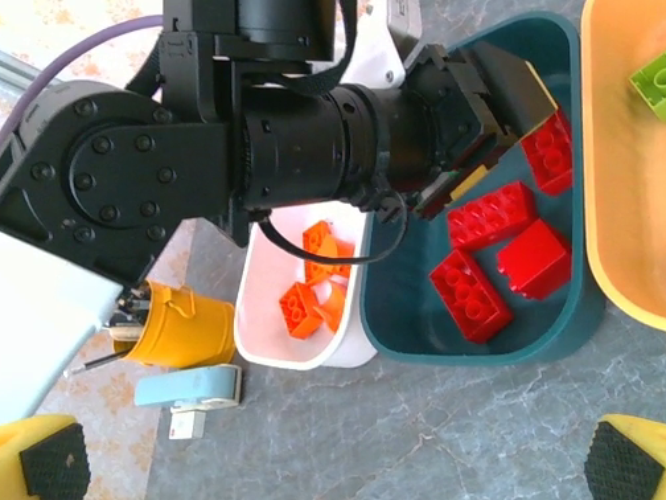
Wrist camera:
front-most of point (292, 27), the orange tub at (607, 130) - Point (292, 27)
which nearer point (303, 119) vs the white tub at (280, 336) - Point (303, 119)
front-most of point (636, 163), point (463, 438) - Point (636, 163)
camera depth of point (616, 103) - 313 mm
